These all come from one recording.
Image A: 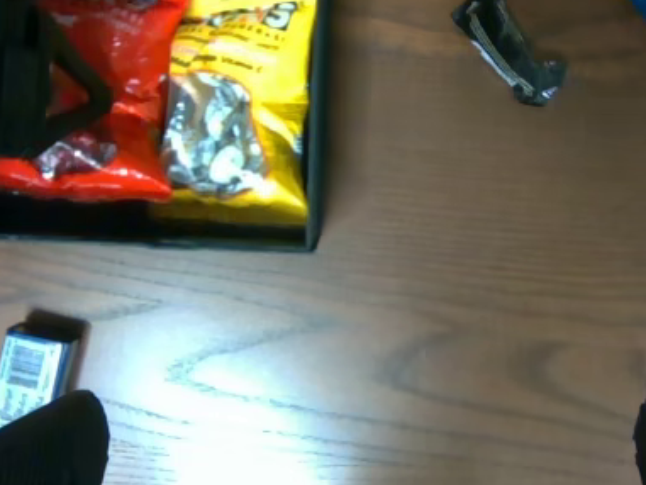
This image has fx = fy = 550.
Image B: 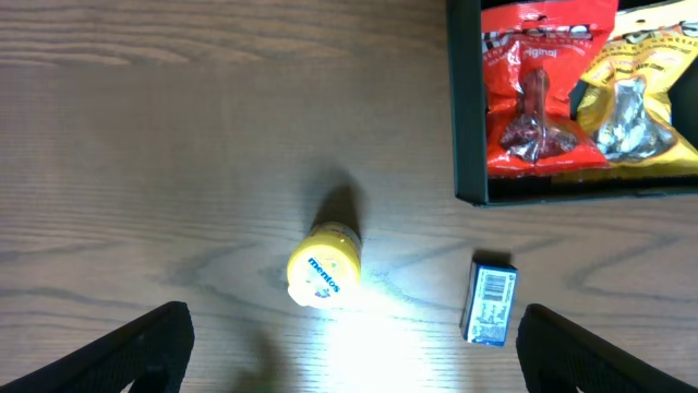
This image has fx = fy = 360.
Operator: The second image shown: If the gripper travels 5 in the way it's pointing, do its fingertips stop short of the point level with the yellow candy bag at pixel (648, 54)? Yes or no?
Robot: yes
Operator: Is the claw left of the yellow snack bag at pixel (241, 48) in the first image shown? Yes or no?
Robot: no
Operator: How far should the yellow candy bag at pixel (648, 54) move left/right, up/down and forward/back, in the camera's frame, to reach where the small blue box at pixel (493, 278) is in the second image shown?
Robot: left by 3.8 in, down by 7.4 in and forward by 2.3 in
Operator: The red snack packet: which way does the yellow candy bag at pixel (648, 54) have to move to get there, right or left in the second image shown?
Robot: left
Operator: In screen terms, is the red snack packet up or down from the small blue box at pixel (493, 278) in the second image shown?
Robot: up
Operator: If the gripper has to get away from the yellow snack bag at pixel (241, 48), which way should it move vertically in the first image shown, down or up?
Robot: down
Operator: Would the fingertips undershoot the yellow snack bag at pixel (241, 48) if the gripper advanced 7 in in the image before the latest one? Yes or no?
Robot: yes
